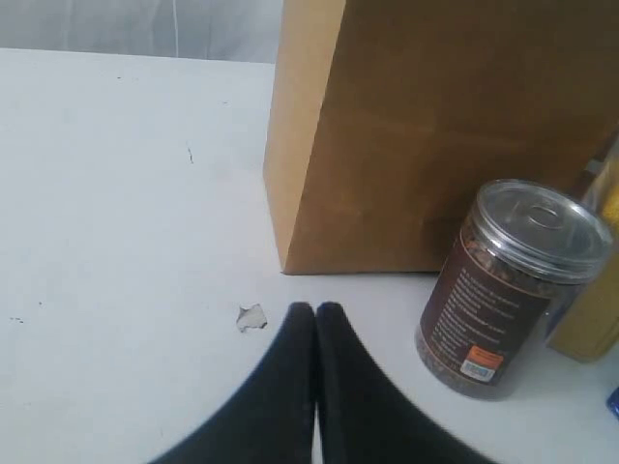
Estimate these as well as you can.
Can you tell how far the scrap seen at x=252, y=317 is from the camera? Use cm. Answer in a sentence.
Relative to the camera, the scrap seen at x=252, y=317 sits at a depth of 32.5 centimetres.

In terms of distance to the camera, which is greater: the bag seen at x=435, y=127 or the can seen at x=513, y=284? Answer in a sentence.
Of the bag seen at x=435, y=127 and the can seen at x=513, y=284, the more distant from the viewpoint is the bag.

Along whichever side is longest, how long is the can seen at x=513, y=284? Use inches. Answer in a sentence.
The estimate for the length of the can seen at x=513, y=284 is 5.4 inches.

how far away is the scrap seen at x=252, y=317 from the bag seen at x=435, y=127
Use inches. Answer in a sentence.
The real-world distance between the bag seen at x=435, y=127 and the scrap seen at x=252, y=317 is approximately 6.8 inches.

